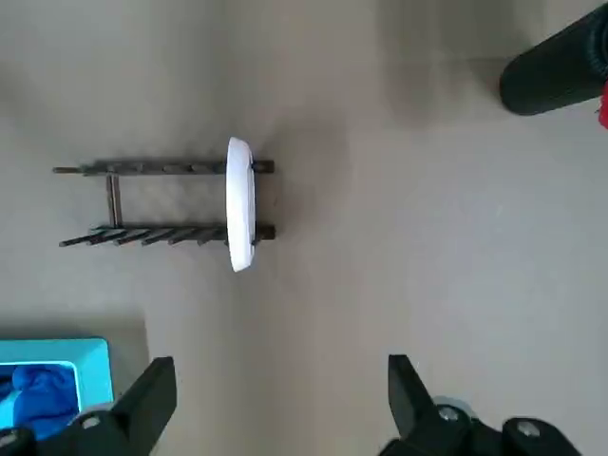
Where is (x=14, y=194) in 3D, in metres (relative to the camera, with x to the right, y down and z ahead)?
(-0.489, -0.060, 0.615)

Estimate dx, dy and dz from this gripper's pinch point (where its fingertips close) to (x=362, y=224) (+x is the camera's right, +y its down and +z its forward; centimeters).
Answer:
(10.3, -6.3, 45.2)

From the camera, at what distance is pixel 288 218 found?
0.610 metres

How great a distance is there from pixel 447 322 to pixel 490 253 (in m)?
0.137

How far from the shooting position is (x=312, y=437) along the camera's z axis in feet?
2.174

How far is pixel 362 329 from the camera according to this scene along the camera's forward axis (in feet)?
2.075

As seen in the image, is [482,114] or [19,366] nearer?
[482,114]

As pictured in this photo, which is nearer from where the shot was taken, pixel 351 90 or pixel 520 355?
pixel 351 90

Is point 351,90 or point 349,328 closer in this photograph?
point 351,90

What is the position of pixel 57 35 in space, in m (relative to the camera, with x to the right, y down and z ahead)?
(-0.392, -0.307, 0.577)

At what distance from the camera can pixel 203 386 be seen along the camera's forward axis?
0.654 meters

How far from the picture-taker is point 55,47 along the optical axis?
0.580 meters

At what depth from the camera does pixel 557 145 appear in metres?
0.582

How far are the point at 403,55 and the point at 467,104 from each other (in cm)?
12.8

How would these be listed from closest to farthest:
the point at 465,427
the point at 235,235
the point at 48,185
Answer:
1. the point at 465,427
2. the point at 235,235
3. the point at 48,185

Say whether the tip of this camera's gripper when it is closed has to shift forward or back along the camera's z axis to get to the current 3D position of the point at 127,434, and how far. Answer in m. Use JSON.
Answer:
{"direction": "back", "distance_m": 0.050}

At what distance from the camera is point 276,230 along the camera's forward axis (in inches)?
24.13

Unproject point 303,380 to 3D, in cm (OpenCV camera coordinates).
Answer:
(-0.3, 26.6, 64.8)

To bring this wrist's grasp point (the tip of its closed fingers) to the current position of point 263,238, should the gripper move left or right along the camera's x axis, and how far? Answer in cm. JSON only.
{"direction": "left", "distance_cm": 6.0}

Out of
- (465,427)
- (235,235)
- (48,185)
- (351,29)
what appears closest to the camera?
(465,427)

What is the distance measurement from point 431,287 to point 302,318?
22.5 cm

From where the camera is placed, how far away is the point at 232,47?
0.574 meters

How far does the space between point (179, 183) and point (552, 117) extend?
0.608 m

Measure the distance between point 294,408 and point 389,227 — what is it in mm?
363

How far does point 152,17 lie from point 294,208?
14.64 inches

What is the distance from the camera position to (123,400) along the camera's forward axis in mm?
109

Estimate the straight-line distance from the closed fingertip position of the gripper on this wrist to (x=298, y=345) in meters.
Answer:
0.505
